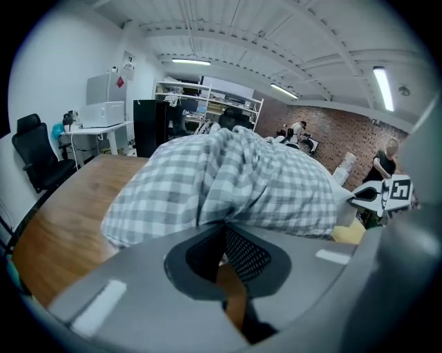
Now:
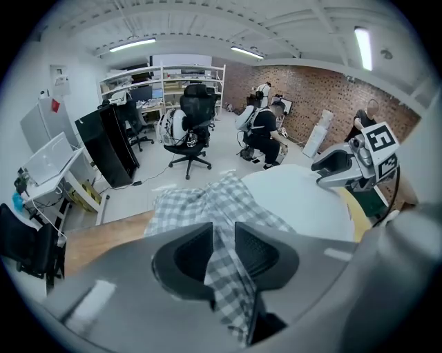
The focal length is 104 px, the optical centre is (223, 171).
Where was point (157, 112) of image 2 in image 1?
[197, 123]
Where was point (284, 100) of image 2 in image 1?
[312, 139]
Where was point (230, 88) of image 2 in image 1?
[264, 121]
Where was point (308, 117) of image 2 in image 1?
[332, 159]
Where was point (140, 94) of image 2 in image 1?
[187, 105]
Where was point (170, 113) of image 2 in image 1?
[209, 124]
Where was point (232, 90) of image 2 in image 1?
[265, 123]
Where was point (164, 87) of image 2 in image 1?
[208, 106]
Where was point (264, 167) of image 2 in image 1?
hidden
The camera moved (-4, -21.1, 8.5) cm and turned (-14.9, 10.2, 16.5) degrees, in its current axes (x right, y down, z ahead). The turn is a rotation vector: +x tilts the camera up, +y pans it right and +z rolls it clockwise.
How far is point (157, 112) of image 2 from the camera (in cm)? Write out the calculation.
Same point in image 1: (197, 123)
Lens distortion: too large to triangulate
Depth by eye ≈ 250.1 cm
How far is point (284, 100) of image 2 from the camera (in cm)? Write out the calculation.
Same point in image 1: (312, 139)
Lens distortion: too large to triangulate
Depth by eye ≈ 265.5 cm
